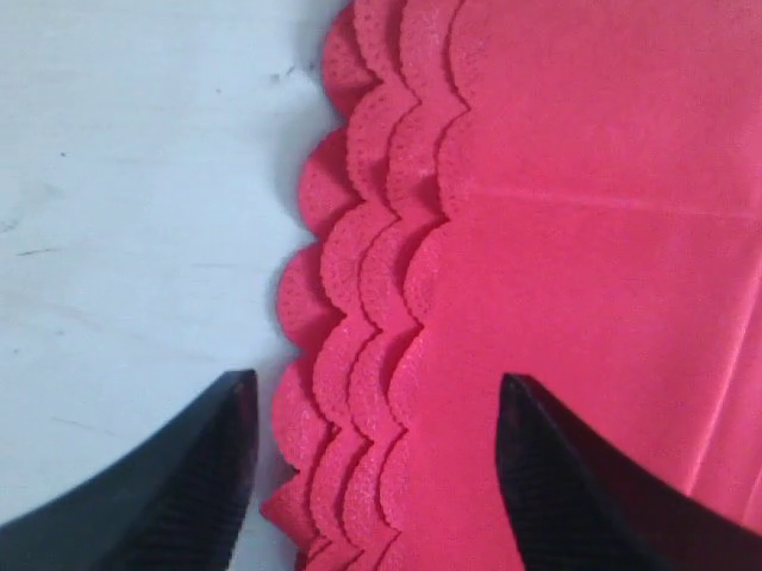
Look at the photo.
- what's the side-to-side gap from the fingers to the cloth located at <594, 299>
Answer in a sentence.
- The lateral offset of the cloth located at <594, 299> from the gripper fingertips is 80 millimeters to the right.
- Work out how far the cloth located at <594, 299> is from the camera's viewpoint. Answer in a sentence.
- The cloth located at <594, 299> has a depth from the camera of 222 millimeters.
